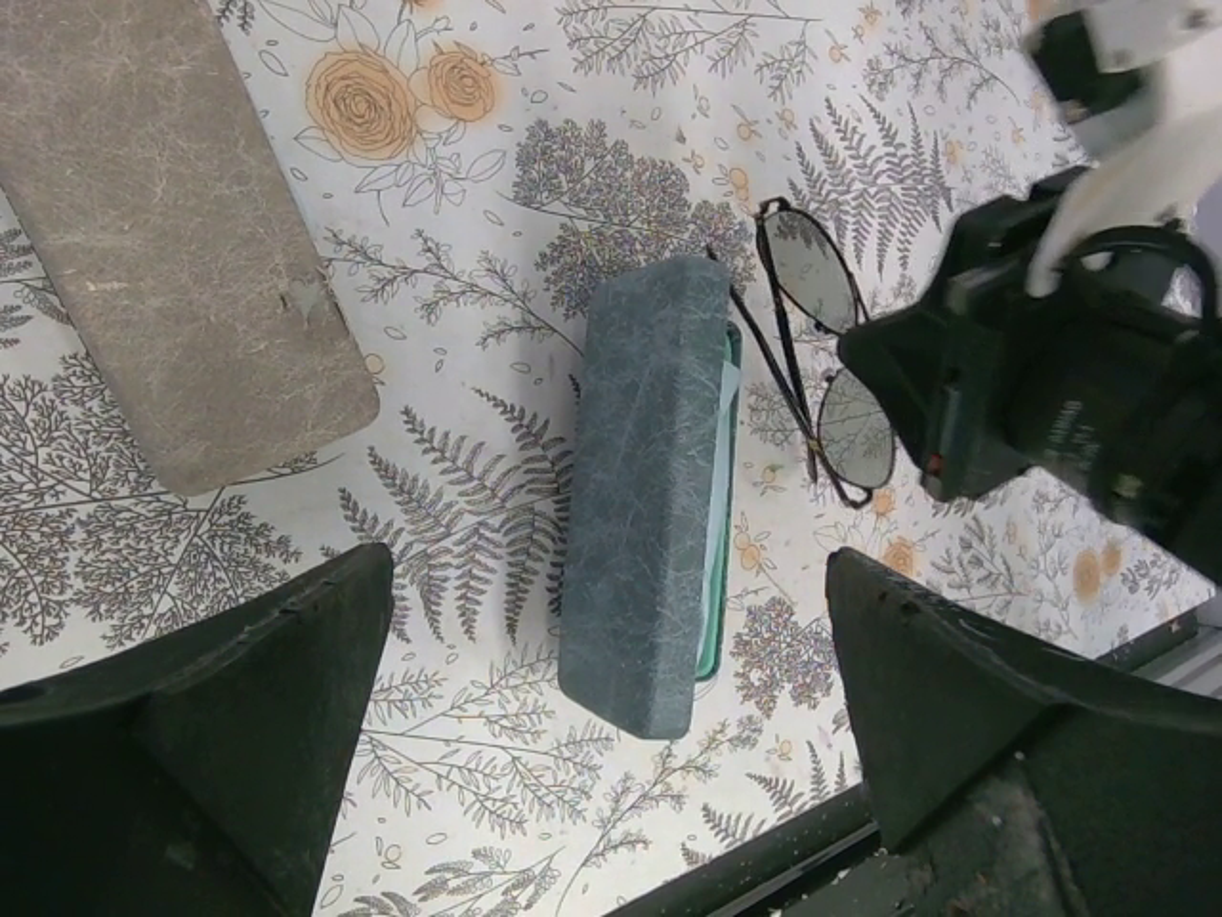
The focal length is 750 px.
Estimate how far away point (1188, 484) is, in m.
0.186
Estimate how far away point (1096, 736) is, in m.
0.065
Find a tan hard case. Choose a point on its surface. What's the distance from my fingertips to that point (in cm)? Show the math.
Where the fingertips would meet: pixel (604, 562), depth ≈ 14.9 cm
Tan hard case: pixel (172, 230), depth ≈ 20.4 cm
Ahead = object depth - fingertip depth = 20.4 - 14.9 = 5.5 cm
Right of the fingertips ≈ -12.0 cm
Down from the fingertips ≈ -8.4 cm
Total distance = √(ahead² + right² + down²) = √(5.5² + (-12.0)² + (-8.4)²) = 15.6 cm
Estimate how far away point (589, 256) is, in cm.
31.6
